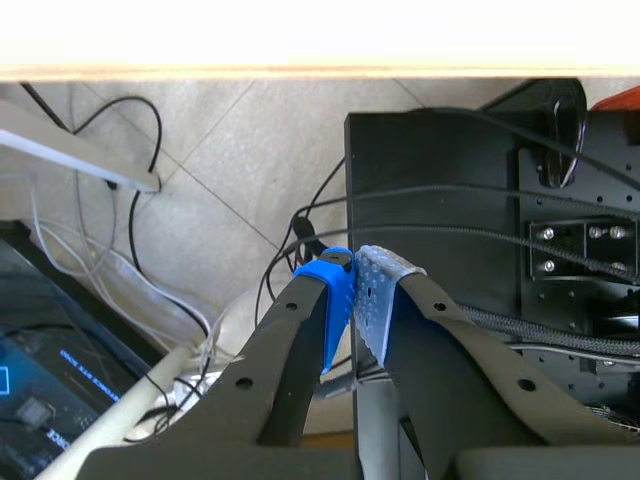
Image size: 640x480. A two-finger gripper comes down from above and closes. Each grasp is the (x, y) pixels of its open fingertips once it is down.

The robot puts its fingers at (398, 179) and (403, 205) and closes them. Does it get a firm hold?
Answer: Yes

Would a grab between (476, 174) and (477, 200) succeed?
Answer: No

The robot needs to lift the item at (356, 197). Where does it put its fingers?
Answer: [[403, 178], [406, 206]]

